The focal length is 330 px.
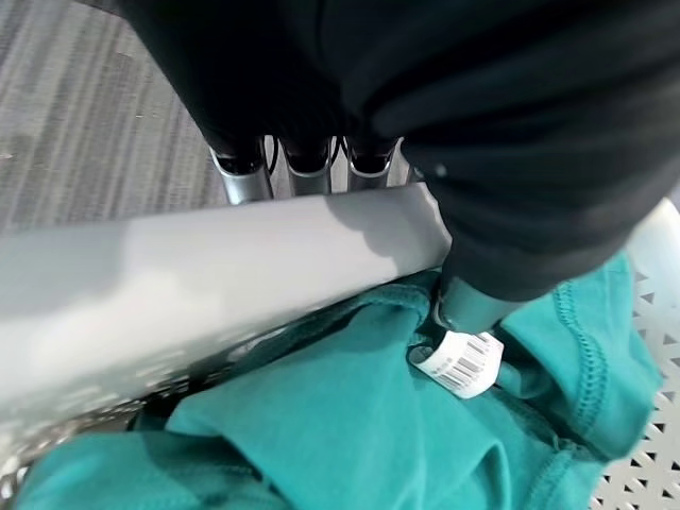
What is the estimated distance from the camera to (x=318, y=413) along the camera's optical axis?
8.2 cm

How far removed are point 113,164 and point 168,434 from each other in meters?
0.62

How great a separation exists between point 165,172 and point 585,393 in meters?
0.65

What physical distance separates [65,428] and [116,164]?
61.1cm

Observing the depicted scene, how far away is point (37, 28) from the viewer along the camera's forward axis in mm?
535

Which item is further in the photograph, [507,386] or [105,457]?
[507,386]

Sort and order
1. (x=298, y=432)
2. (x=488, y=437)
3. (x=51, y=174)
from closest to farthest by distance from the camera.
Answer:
(x=298, y=432) < (x=488, y=437) < (x=51, y=174)

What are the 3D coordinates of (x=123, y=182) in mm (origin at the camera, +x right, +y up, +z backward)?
(-366, 152, -548)

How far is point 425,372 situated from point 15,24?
32.44 inches

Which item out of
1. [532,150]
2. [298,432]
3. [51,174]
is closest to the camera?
[532,150]

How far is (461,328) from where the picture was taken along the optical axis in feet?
0.35

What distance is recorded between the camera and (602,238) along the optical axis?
62mm

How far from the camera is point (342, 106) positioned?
0.244 ft

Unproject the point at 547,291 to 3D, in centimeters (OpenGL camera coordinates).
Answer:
(5.1, -0.4, -8.5)

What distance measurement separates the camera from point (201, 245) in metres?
0.08

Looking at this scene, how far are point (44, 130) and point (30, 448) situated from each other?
659 mm

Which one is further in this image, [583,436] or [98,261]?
[583,436]

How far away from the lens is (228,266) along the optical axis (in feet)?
0.26

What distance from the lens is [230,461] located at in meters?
0.07

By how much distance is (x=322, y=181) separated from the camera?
13.2 cm

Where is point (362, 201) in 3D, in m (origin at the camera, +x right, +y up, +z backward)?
(0.005, 0.022, -0.101)
